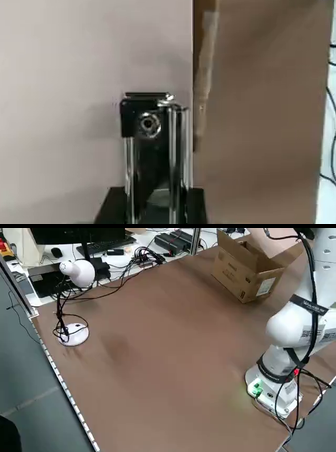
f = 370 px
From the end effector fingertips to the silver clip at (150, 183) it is 1.8 cm.
